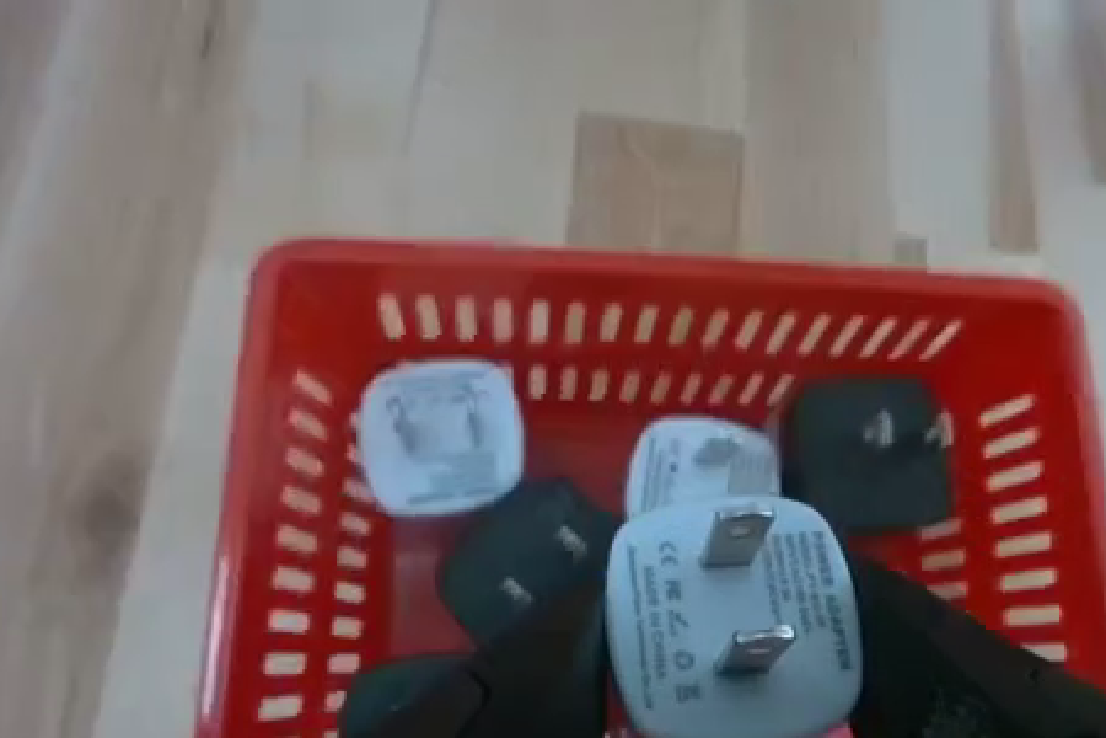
Which way along the image's horizontal axis does the white plug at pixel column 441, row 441 need to go to meet the red slotted basket at pixel column 632, row 335? Reply with left or right.
right
width of the white plug less than 6 centimeters? True or false?
True
